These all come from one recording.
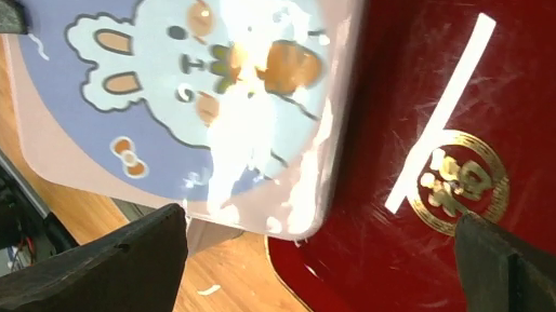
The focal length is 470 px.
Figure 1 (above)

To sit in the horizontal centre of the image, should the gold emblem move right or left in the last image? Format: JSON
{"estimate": "left"}
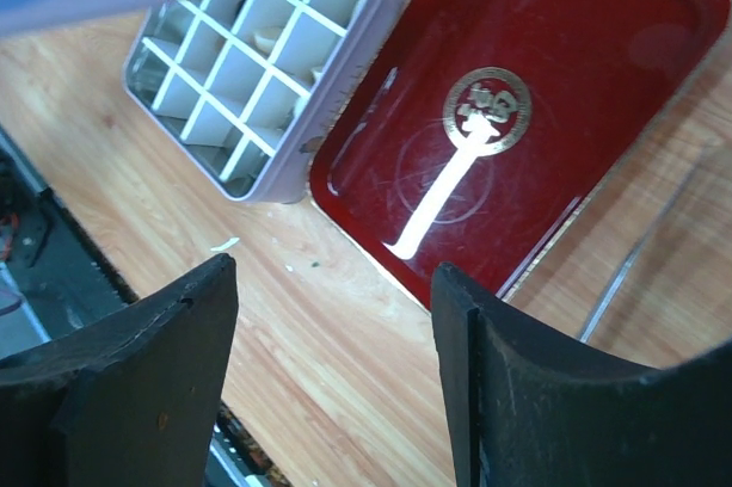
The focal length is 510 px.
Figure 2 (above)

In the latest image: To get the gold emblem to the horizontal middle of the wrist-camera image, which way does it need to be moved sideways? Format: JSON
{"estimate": "left"}
